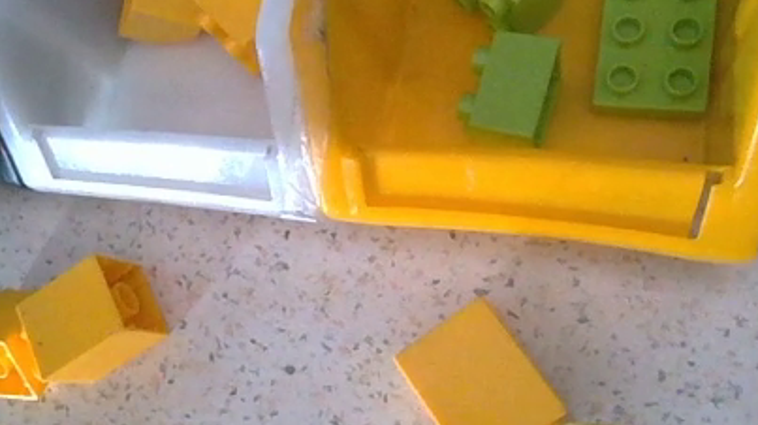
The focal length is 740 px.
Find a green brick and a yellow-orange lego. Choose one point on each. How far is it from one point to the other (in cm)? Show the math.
Green brick: at (510, 104), depth ~ 21.5 cm
Yellow-orange lego: at (478, 382), depth ~ 20.5 cm
Difference across the image ~ 8.0 cm
Depth difference = 21.5 - 20.5 = 1.0 cm
Distance = sqrt(difference across the image**2 + depth difference**2) = sqrt(8.0**2 + 1.0**2) = 8.1 cm
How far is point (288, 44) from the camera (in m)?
0.198
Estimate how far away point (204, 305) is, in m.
0.277
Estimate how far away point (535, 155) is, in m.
0.200
